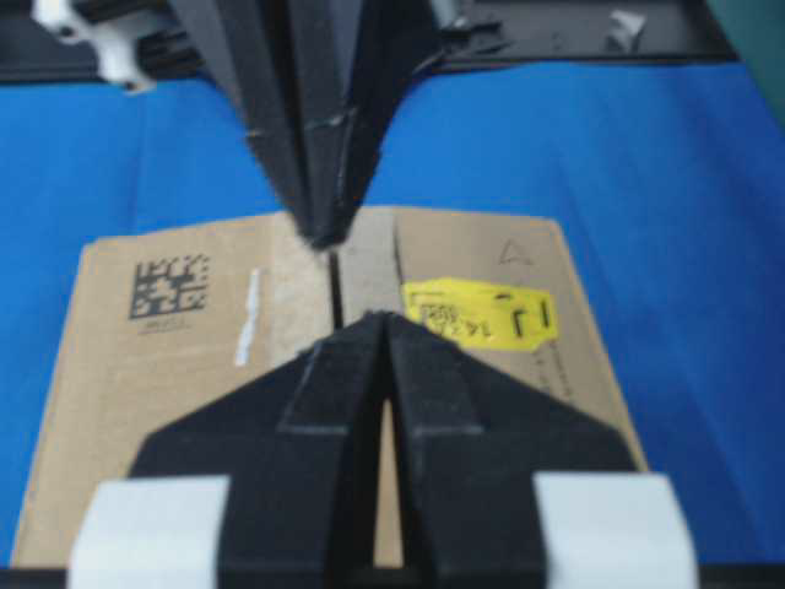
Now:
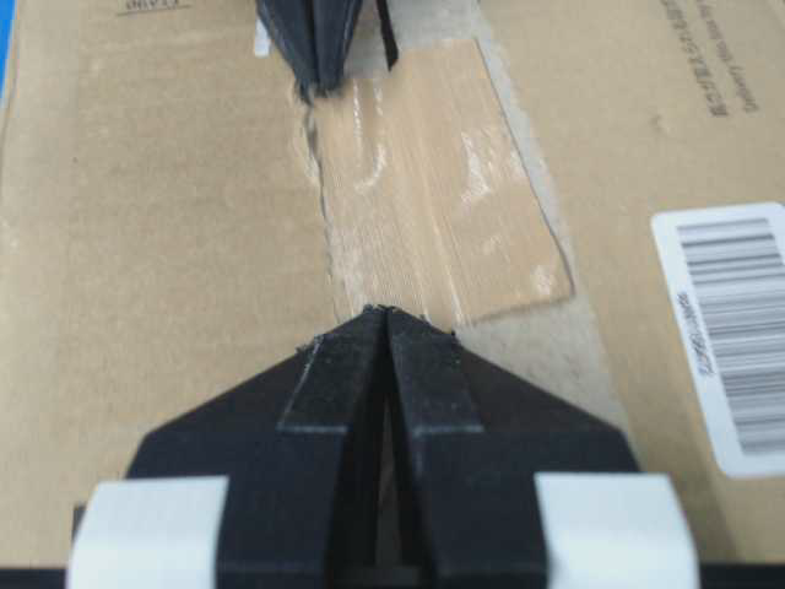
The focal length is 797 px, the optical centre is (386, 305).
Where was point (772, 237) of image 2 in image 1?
hidden
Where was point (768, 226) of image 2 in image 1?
hidden
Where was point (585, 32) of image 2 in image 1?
hidden
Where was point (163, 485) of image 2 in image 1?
on the gripper
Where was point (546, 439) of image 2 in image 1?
on the gripper
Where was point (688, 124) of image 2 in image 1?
hidden
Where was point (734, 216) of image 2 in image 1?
hidden
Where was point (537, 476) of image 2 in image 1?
on the gripper
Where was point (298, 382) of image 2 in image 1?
on the gripper
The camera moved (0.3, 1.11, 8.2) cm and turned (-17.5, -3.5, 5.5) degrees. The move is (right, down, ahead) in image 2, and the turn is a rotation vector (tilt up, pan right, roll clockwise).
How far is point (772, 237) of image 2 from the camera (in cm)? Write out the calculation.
Match in image 1: hidden, so can't triangulate
Estimated depth: about 17.0 cm
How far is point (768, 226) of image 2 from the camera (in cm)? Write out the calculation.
Match in image 1: hidden, so can't triangulate
Estimated depth: about 17.1 cm
